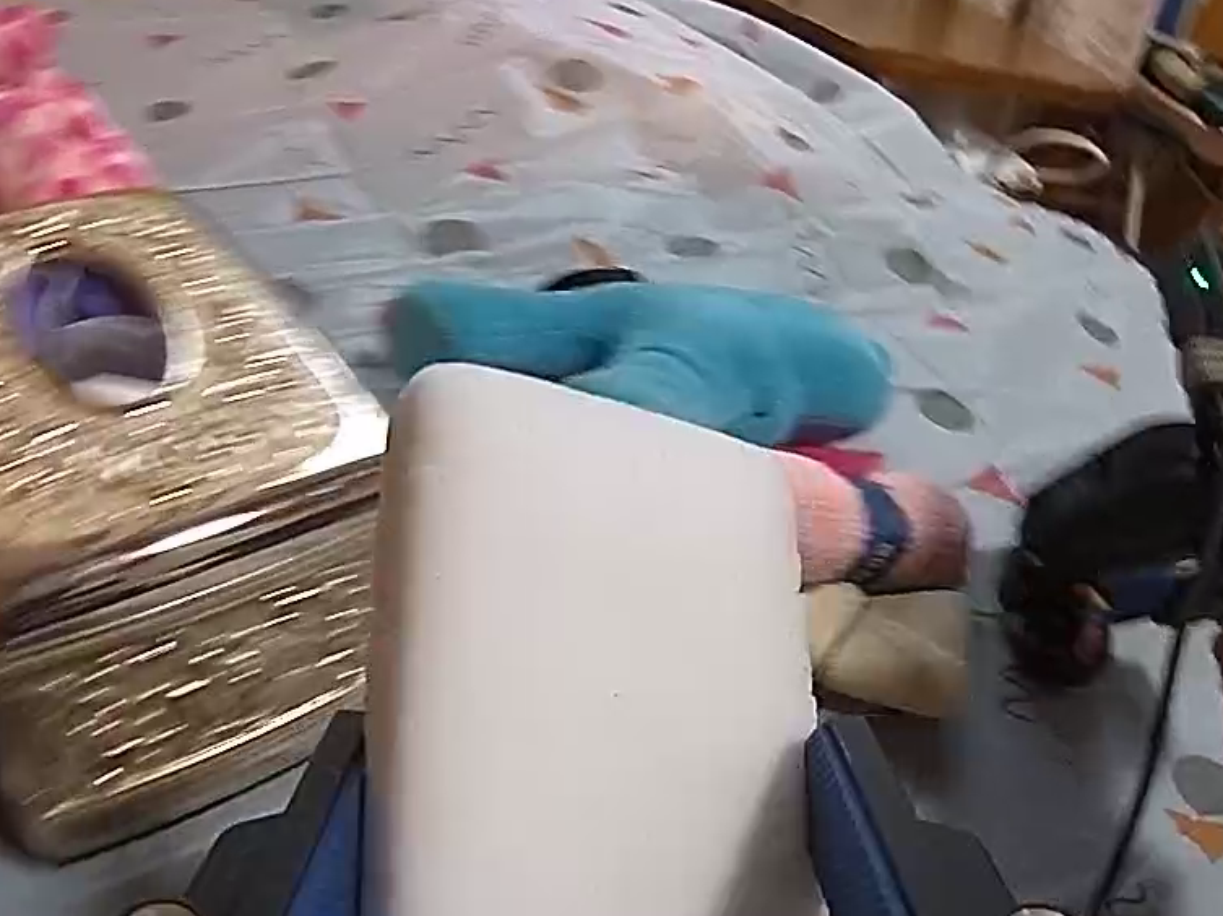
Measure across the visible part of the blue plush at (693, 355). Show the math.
True size: about 20.4 cm
Opposite edges: (395, 301), (888, 391)
Size in pixels = sqrt((888 - 395)^2 + (391 - 301)^2) = 501 px
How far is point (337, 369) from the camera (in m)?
0.248
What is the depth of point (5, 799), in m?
0.203
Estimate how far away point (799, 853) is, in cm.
11.1
